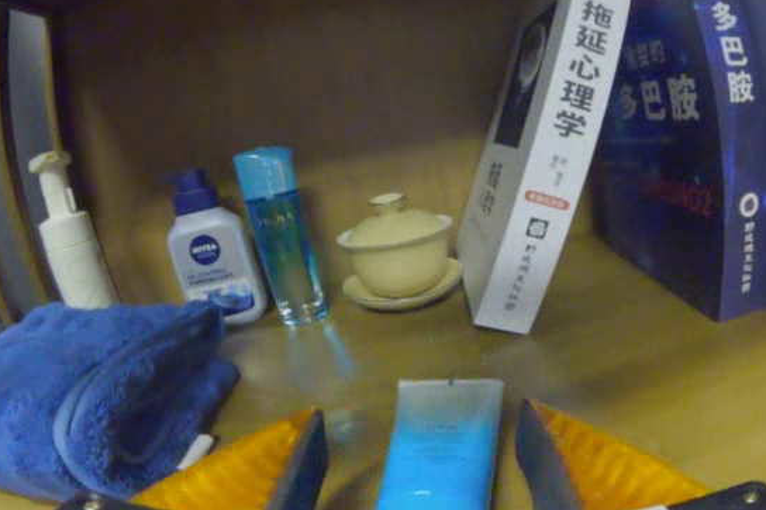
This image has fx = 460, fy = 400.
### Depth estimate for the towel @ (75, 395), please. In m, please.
0.121 m

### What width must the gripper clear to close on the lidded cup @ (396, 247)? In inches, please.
2.7 in

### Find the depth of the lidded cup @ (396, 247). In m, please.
0.286 m

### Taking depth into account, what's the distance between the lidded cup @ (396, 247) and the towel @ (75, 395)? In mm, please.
206 mm

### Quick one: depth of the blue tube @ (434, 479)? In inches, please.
4.5 in

